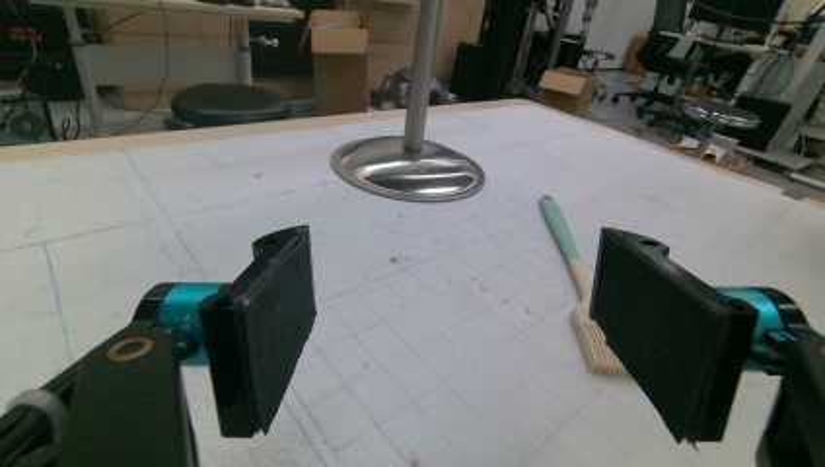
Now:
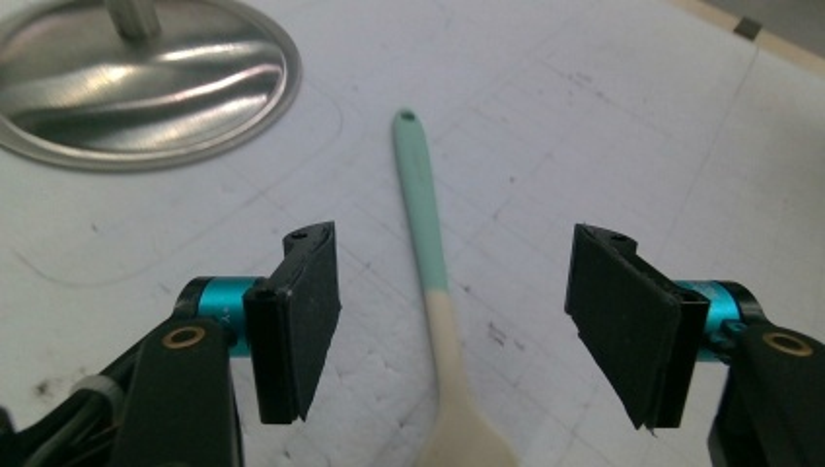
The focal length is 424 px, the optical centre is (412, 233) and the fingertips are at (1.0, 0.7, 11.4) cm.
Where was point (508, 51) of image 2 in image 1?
[605, 181]
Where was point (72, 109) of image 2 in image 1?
[381, 176]
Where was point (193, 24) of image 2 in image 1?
[431, 151]
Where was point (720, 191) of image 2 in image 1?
[762, 258]
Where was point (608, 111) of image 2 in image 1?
[675, 214]
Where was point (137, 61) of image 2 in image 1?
[410, 160]
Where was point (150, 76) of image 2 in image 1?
[415, 167]
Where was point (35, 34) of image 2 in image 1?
[369, 145]
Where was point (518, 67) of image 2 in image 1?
[612, 188]
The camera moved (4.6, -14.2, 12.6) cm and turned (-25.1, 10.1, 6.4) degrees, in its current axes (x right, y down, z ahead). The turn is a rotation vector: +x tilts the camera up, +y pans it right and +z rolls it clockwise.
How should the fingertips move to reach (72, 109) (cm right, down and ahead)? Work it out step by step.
Same point in image 1: (381, 176)
Lens distortion: small
Without the rotation = (381, 176) rotated by (25.1, -10.1, -6.4) degrees = (271, -36)
Parallax in x = 271 - 72 = 199 px
Pixels from centre = 271 - 412 = -141 px
Depth = (focal length * move right - pixels from centre * move ahead) / parallax = (424 * 4.6 - (-141) * 12.6) / 199 = (1950.4 - (-1776.6)) / 199 = 3727 / 199 = 18.7 cm
Right of the camera ~ -15.2 cm
Down from the camera ~ -5.5 cm
Offset = (right, down, depth) - fingertips = (-15.2, -5.5, 18.7) - (1.0, 0.7, 11.4) = (-16.2, -6.2, 7.3) cm
If I closed now, would that point be between the fingertips? no
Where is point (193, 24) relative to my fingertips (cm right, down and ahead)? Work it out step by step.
Same point in image 1: (431, 151)
Lens distortion: small
Without the rotation = (431, 151) rotated by (25.1, -10.1, -6.4) degrees = (327, -75)
Parallax in x = 327 - 193 = 134 px
Pixels from centre = 327 - 412 = -85 px
Depth = (focal length * move right - pixels from centre * move ahead) / parallax = (424 * 4.6 - (-85) * 12.6) / 134 = (1950.4 - (-1071)) / 134 = 3021.4 / 134 = 22.5 cm
Right of the camera ~ -11.8 cm
Down from the camera ~ -11.2 cm
Offset = (right, down, depth) - fingertips = (-11.8, -11.2, 22.5) - (1.0, 0.7, 11.4) = (-12.8, -11.9, 11.1) cm
If I closed now, would that point be between the fingertips? no
